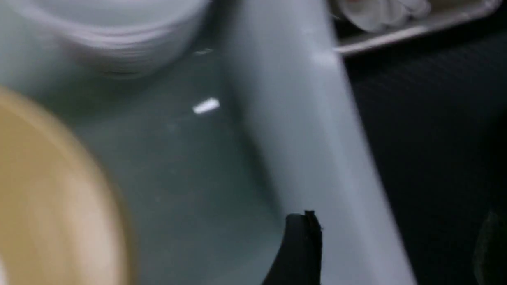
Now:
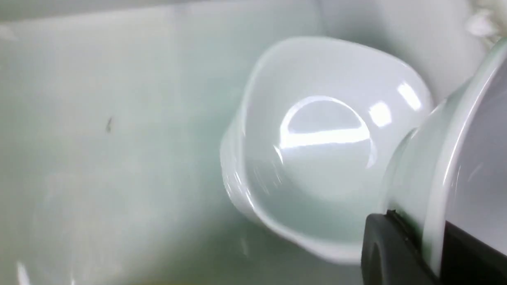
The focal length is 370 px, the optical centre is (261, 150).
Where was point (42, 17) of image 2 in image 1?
out of view
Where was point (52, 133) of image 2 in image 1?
out of view
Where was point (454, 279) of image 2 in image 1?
on the gripper
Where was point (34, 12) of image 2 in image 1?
out of view
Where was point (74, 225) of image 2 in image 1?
out of view
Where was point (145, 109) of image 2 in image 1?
out of view
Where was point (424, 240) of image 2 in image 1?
on the gripper
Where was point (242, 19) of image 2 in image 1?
out of view
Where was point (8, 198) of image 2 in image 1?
out of view
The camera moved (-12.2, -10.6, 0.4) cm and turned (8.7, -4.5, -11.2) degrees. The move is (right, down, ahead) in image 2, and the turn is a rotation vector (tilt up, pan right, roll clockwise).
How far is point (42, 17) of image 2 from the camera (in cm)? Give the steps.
Same point in image 1: out of view, so can't triangulate
Estimated depth ≈ 32.1 cm
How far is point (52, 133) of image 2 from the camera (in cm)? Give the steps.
Same point in image 1: out of view, so can't triangulate
Estimated depth ≈ 30.8 cm
